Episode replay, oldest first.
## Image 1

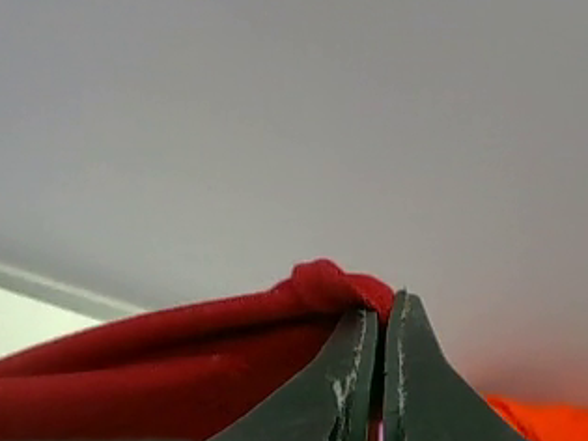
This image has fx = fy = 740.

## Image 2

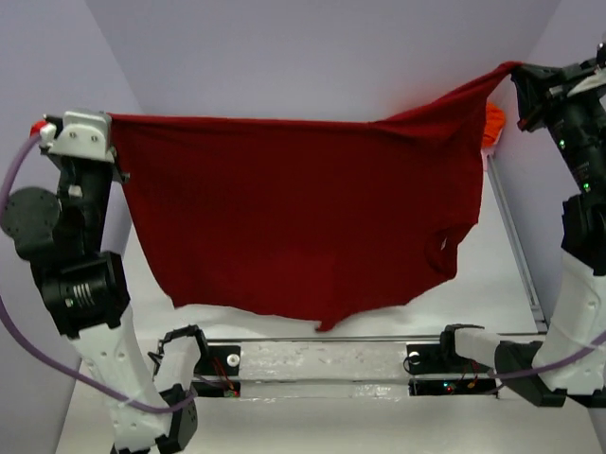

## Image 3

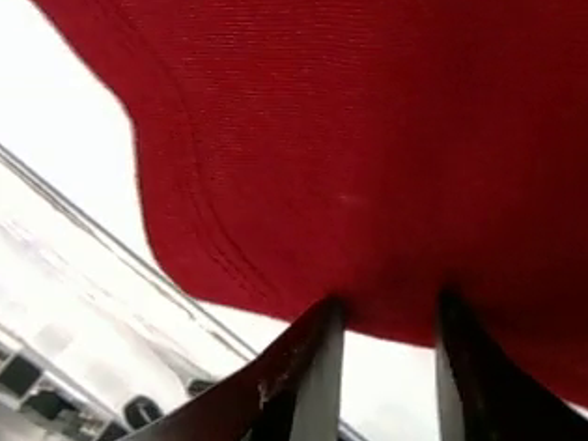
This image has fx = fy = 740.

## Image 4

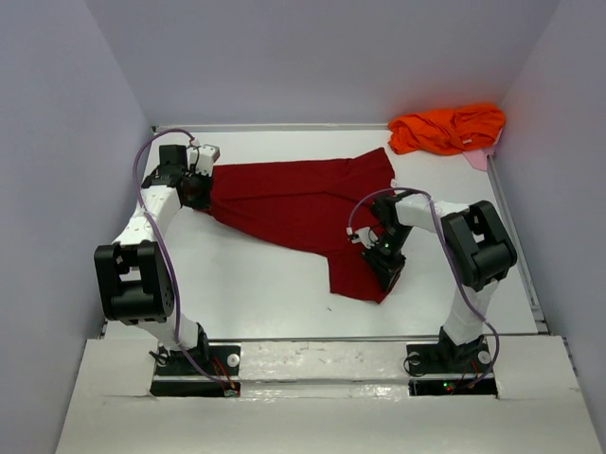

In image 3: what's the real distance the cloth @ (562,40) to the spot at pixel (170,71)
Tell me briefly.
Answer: Roughly 6.5 cm.
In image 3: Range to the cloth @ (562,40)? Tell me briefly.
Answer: Its depth is about 7.4 cm.
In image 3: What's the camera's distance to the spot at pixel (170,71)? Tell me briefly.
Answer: Maybe 11.9 cm.
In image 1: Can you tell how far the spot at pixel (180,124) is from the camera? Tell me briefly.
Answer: Roughly 80.1 cm from the viewpoint.
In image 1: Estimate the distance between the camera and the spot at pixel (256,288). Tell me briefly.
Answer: Its depth is about 89.1 cm.
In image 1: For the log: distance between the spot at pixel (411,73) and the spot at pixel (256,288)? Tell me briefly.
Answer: Best guess: 34.8 cm.
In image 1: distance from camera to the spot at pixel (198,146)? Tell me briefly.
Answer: The camera is 80.7 cm from the spot at pixel (198,146).
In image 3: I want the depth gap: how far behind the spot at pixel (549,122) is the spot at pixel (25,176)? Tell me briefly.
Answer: Roughly 13.0 cm farther from the camera.
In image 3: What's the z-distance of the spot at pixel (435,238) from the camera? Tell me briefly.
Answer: It's 11.7 cm away.
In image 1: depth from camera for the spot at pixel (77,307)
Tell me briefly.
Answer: Roughly 100.1 cm.
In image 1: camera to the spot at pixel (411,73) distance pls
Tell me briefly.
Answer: It's 65.9 cm away.
